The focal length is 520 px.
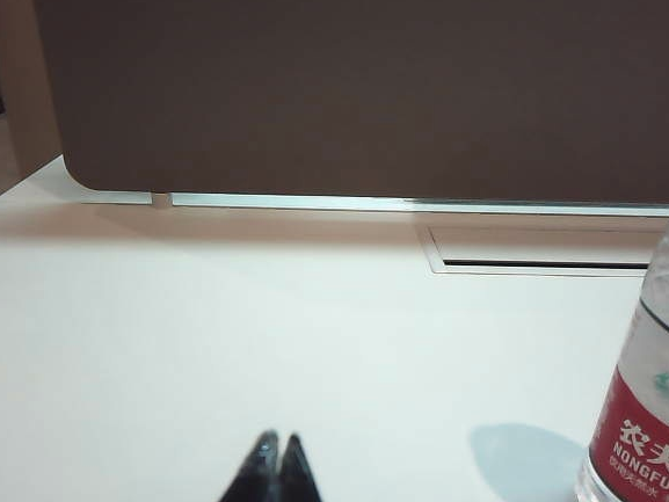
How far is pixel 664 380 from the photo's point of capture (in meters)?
0.214

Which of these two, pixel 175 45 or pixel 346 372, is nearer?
pixel 346 372

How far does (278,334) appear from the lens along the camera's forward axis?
0.418 meters

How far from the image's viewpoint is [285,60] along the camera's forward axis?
548 millimetres

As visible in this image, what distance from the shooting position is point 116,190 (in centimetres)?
63.0

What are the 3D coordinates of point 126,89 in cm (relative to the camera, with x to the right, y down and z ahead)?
(-22.2, -17.2, 56.2)

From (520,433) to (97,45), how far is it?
20.65 inches

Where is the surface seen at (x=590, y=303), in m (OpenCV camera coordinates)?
(0.229, 0.047, 0.475)

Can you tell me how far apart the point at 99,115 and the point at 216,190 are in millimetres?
148

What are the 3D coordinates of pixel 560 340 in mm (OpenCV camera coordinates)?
(180, 71, 422)

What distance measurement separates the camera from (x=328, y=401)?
0.352 m

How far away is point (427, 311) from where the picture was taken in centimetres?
45.4

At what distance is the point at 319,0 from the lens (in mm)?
519

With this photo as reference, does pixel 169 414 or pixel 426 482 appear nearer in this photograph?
pixel 426 482

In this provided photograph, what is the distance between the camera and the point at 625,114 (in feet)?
1.918

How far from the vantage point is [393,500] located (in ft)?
0.936

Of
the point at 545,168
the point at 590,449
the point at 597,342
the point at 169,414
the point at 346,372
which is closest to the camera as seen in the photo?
the point at 590,449

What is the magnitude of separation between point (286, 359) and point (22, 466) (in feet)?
0.566

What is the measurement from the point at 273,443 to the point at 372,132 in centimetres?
38.0

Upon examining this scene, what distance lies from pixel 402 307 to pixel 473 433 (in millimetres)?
146

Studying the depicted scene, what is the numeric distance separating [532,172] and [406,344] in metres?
0.321

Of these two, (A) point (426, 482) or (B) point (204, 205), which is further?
(B) point (204, 205)

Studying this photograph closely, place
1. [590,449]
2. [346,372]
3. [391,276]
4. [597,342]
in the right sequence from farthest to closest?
1. [391,276]
2. [597,342]
3. [346,372]
4. [590,449]
